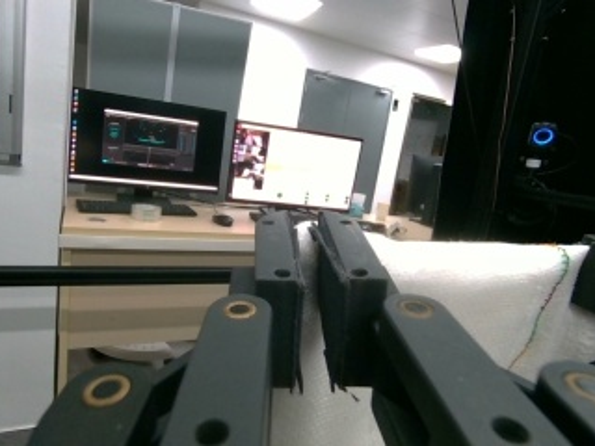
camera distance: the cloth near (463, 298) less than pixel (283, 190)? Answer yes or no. Yes.
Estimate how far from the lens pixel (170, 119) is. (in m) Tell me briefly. Depth: 1.60 m.
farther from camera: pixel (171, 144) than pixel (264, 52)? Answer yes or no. No.
